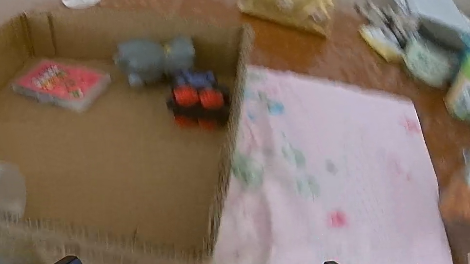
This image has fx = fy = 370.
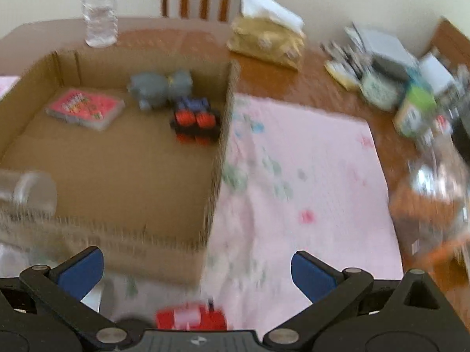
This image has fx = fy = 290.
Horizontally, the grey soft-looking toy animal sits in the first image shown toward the left.
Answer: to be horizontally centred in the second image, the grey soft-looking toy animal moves right.
